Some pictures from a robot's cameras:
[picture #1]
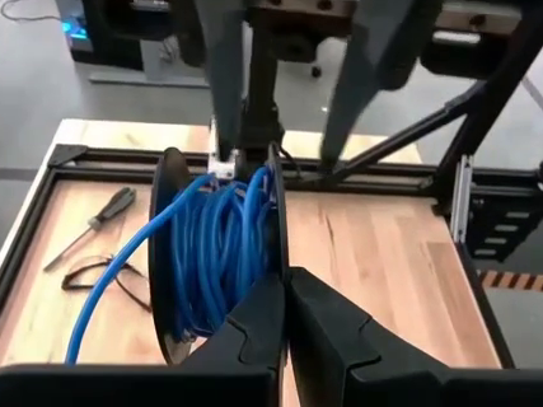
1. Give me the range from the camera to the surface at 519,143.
Approx. 236 centimetres.
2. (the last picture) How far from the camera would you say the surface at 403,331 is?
Approx. 62 centimetres.
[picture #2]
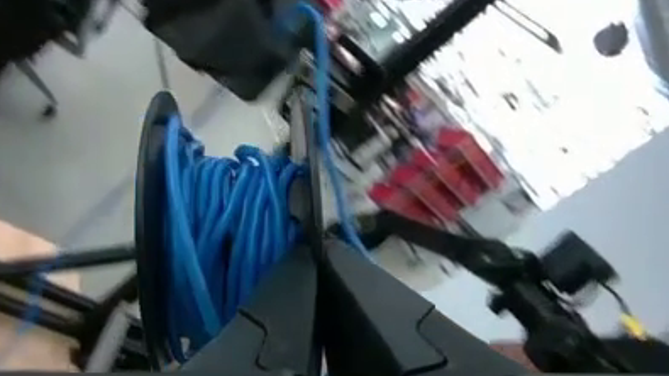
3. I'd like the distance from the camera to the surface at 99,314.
Approx. 84 centimetres.
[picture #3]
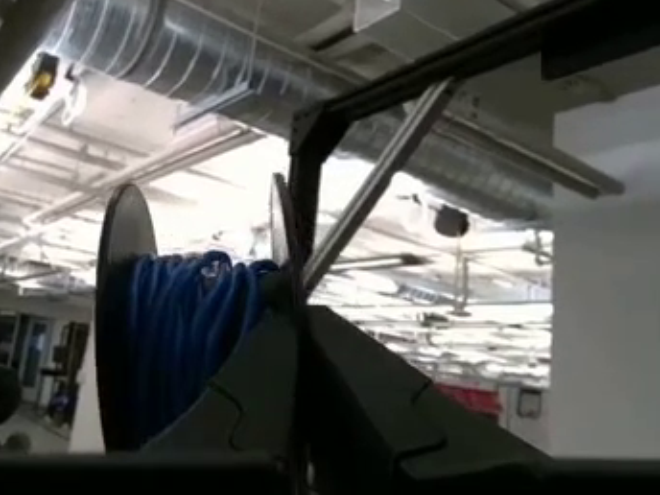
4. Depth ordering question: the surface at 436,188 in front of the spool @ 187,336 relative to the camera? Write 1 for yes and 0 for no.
0
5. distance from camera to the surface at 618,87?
Approx. 358 centimetres.
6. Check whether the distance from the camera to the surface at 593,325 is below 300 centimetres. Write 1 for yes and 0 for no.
0
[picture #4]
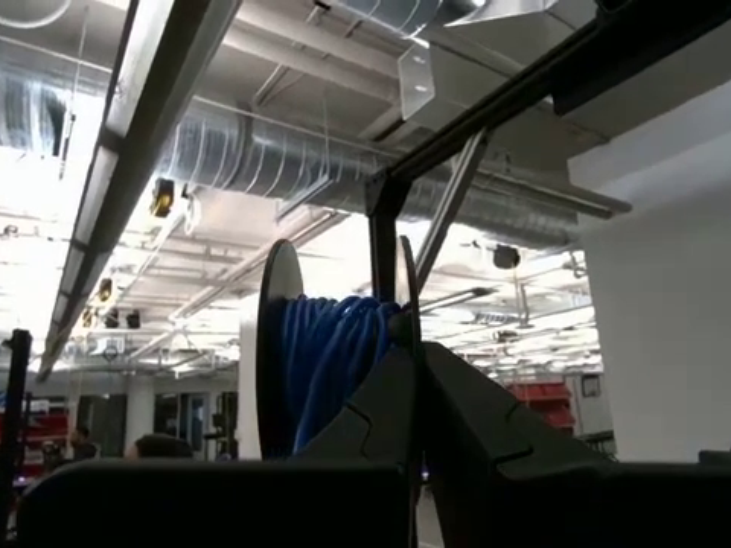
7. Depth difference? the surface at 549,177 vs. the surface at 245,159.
Approx. 62 centimetres.
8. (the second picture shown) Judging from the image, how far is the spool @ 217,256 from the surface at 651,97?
Approx. 458 centimetres.
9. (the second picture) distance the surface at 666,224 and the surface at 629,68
Approx. 131 centimetres.
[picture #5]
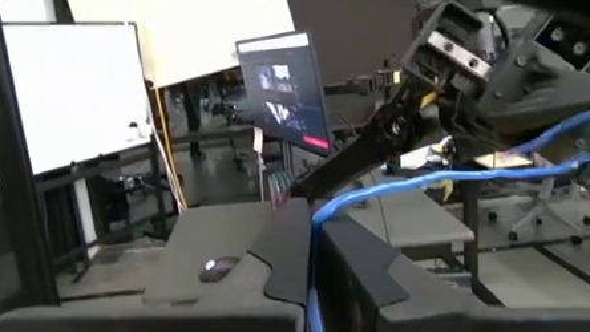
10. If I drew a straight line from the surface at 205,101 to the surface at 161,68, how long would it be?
Approx. 50 centimetres.
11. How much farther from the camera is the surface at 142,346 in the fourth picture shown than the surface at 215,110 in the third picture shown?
262 centimetres.
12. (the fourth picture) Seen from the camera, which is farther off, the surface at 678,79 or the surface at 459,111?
The surface at 678,79.
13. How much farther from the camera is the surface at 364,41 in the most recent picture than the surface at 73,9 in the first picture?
111 centimetres.
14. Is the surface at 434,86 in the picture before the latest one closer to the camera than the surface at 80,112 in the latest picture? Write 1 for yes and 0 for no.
1
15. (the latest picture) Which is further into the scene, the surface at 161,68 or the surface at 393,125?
The surface at 161,68.
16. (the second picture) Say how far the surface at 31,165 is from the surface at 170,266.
Approx. 269 centimetres.
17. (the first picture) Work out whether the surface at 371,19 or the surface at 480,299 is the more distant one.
The surface at 480,299.
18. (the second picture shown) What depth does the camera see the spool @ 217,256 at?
Approx. 11 centimetres.
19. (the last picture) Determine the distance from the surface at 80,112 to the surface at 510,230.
Approx. 319 centimetres.
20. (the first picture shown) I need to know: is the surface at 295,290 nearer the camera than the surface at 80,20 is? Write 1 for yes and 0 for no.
1
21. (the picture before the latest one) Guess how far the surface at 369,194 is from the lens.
Approx. 76 centimetres.
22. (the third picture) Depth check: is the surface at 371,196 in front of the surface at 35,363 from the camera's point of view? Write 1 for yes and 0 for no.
1
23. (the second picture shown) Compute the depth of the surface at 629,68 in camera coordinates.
Approx. 417 centimetres.
